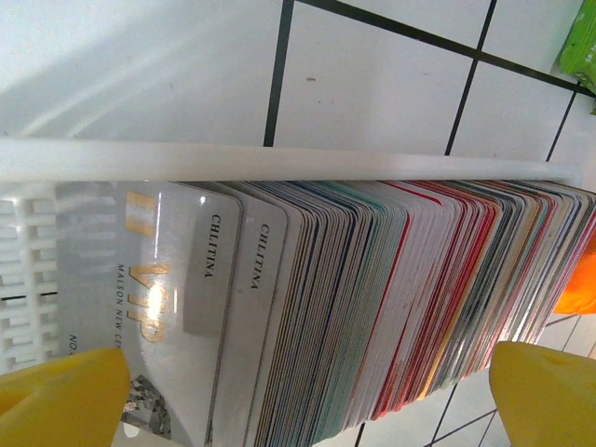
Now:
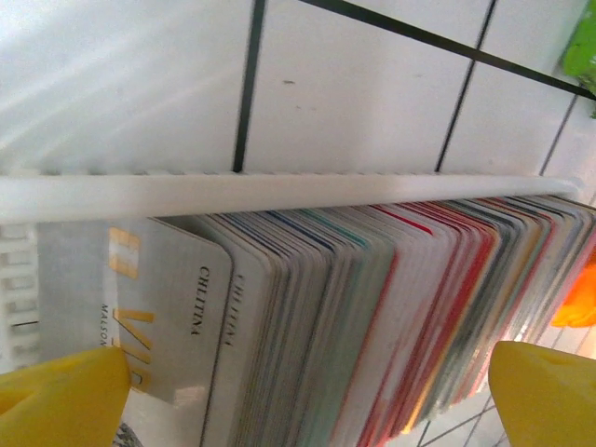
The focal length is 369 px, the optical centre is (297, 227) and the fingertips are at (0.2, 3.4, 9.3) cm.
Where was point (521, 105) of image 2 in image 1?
[522, 103]
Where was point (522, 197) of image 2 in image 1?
[524, 182]
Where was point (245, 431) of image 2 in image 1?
[278, 372]
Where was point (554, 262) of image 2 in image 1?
[555, 239]
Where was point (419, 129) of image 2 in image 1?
[427, 123]
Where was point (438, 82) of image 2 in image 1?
[443, 80]
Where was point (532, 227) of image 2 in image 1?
[532, 204]
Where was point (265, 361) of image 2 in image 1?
[295, 305]
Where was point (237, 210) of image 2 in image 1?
[261, 179]
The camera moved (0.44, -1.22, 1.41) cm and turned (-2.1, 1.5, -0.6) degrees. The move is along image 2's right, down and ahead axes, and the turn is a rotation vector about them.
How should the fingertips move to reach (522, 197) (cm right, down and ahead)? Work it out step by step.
Same point in image 1: (524, 182)
Lens distortion: small
Without the rotation = (524, 182) rotated by (2.1, -1.5, 0.6) degrees = (512, 171)
Disparity in y = 171 - 197 = -26 px
Pixels from centre = 171 - 227 = -56 px
Depth = (focal length * move down - pixels from centre * move ahead) / disparity = (369 * (-1.22) - (-56) * 1.41) / (-26) = (-450.18 - (-78.96)) / (-26) = -371.22 / (-26) = 14.3 cm
Right of the camera = (x - centre x) * depth / focal length = (522 - 297) * 14.3 / 369 = 8.7 cm
Down from the camera = (y - centre y) * depth / focal length = (197 - 227) * 14.3 / 369 = -1.2 cm
From the fingertips = (right, down, depth) - fingertips = (8.7, -1.2, 14.3) - (0.2, 3.4, 9.3) = (8.5, -4.6, 5.0) cm
Would closing now pinch that exact spot? no
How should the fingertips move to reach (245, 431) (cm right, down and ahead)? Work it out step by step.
Same point in image 1: (278, 372)
Lens distortion: small
Without the rotation = (278, 372) rotated by (2.1, -1.5, 0.6) degrees = (267, 357)
Disparity in y = 357 - 431 = -74 px
Pixels from centre = 357 - 227 = 130 px
Depth = (focal length * move down - pixels from centre * move ahead) / disparity = (369 * (-1.22) - 130 * 1.41) / (-74) = (-450.18 - 183.3) / (-74) = -633.48 / (-74) = 8.6 cm
Right of the camera = (x - centre x) * depth / focal length = (245 - 297) * 8.6 / 369 = -1.2 cm
Down from the camera = (y - centre y) * depth / focal length = (431 - 227) * 8.6 / 369 = 4.8 cm
From the fingertips = (right, down, depth) - fingertips = (-1.2, 4.8, 8.6) - (0.2, 3.4, 9.3) = (-1.4, 1.4, -0.7) cm
Would closing now pinch that exact spot? yes
